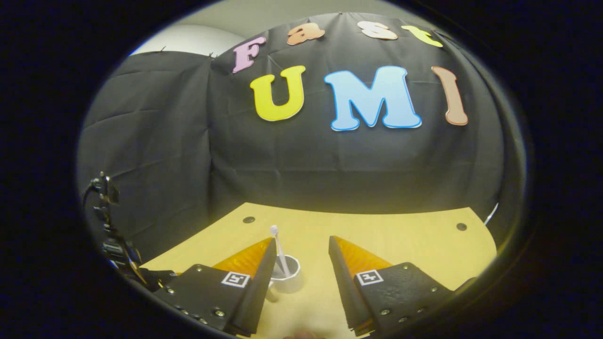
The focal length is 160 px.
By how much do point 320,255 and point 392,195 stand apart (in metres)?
0.374

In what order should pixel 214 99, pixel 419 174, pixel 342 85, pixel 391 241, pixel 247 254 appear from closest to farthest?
pixel 247 254, pixel 391 241, pixel 419 174, pixel 342 85, pixel 214 99

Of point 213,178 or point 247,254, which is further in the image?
point 213,178

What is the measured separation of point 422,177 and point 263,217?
63.2cm

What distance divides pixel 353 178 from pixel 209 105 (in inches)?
39.91

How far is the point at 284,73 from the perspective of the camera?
571mm

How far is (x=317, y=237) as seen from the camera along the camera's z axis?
0.421 m

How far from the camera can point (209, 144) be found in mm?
840

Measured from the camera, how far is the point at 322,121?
0.565 metres

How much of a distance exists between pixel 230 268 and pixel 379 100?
626mm

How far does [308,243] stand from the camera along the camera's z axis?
1.289 ft

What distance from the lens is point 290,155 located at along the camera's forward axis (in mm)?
654

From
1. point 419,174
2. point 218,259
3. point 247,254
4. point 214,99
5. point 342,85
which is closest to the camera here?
point 247,254

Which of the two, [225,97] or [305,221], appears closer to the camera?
[305,221]

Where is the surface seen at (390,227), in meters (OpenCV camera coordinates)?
(0.286, 0.198, 0.403)

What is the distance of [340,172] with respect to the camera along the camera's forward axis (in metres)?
0.580

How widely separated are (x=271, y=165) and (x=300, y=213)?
29.6 centimetres

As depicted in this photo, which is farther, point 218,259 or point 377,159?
point 377,159

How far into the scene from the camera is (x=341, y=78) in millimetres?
482

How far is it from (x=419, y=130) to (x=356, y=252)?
21.18 inches

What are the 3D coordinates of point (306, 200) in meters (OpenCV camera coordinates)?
(0.017, 0.138, 0.672)

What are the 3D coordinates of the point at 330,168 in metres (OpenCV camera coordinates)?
(0.109, -0.023, 0.595)

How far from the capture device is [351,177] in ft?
1.861
